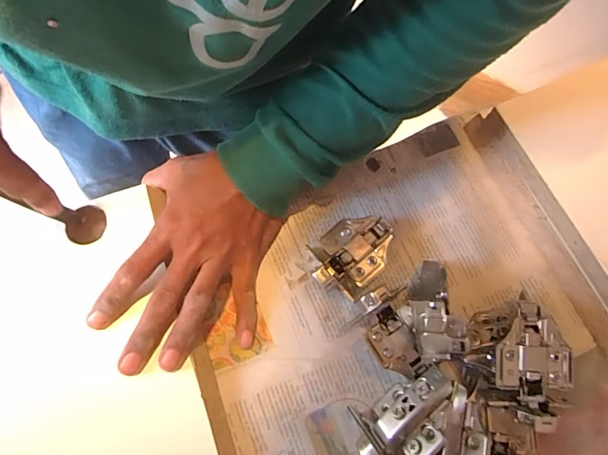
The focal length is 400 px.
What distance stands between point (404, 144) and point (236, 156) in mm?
169

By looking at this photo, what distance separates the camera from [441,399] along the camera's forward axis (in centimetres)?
28.4

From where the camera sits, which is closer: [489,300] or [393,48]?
[393,48]

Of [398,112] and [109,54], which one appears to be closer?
[109,54]

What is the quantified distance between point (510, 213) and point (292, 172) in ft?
0.682

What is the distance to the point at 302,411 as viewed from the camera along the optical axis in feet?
1.028

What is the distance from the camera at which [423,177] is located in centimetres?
37.7

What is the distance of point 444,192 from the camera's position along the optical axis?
0.372m

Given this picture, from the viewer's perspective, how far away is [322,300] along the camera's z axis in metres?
0.340

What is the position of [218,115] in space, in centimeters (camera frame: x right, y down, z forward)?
(-7.9, -10.3, 36.8)

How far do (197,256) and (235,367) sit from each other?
0.095 metres

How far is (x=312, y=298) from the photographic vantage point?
340 millimetres

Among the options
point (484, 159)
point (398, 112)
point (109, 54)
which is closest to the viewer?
point (109, 54)

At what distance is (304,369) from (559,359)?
0.603 ft

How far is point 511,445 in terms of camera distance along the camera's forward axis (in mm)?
288

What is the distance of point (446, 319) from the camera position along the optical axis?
0.282 m

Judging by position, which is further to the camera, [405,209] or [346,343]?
[405,209]

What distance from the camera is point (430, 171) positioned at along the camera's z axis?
37.8 centimetres

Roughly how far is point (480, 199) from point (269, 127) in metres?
0.208

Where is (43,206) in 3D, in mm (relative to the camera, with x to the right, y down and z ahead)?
(-201, -16, 310)

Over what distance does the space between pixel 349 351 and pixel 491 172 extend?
0.212 metres

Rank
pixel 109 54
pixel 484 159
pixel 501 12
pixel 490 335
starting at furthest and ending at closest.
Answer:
pixel 484 159, pixel 490 335, pixel 109 54, pixel 501 12

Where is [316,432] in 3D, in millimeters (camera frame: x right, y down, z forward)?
(10, 158, 309)
